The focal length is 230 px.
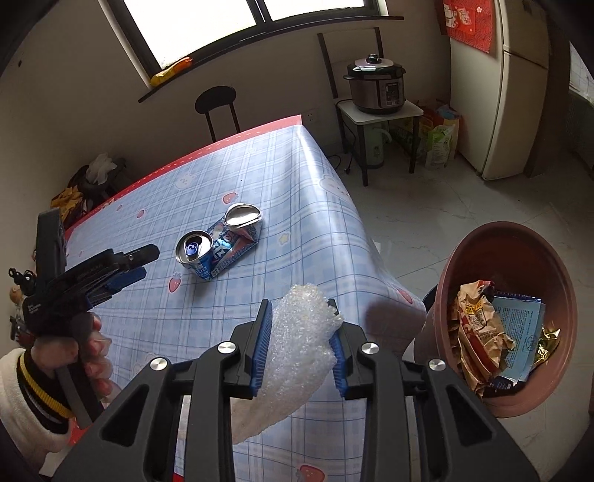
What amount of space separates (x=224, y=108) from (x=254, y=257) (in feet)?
3.90

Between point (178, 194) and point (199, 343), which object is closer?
point (199, 343)

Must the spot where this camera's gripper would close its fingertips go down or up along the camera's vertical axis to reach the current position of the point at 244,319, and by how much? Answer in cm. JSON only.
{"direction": "down", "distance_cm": 4.2}

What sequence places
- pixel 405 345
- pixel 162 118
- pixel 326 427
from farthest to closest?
pixel 162 118 → pixel 405 345 → pixel 326 427

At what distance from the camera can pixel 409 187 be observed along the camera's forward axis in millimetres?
1177

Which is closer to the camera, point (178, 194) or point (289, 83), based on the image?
point (178, 194)

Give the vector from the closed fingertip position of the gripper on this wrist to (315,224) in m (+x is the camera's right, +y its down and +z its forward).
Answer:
(0.020, -0.060, 0.110)

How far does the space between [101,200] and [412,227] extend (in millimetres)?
1828

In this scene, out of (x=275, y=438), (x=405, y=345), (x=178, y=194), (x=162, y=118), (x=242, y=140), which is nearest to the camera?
(x=275, y=438)

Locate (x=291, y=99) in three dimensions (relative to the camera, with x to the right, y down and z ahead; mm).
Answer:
(-22, -859, 1140)

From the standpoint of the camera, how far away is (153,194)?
0.47 meters

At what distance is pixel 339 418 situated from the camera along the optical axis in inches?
5.09

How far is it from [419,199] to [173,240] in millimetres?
1203

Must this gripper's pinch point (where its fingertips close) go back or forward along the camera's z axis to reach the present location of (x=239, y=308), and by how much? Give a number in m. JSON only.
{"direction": "forward", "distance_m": 0.114}

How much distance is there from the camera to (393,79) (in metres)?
0.74

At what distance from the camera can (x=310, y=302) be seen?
110mm

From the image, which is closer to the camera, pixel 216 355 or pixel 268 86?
pixel 216 355

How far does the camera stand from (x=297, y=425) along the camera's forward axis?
0.482 ft

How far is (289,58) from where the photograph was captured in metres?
0.92

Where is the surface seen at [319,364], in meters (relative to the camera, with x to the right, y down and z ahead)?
(0.010, 0.050, 0.089)

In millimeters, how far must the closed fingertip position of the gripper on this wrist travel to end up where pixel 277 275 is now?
118

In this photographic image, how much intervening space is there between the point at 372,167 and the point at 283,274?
1288 millimetres

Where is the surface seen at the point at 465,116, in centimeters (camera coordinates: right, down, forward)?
(104.7, -80.5, 93.9)

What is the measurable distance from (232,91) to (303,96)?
46.7cm

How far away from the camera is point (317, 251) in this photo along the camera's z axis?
221mm

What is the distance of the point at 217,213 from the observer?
34.6 cm

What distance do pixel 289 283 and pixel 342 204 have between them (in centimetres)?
11.1
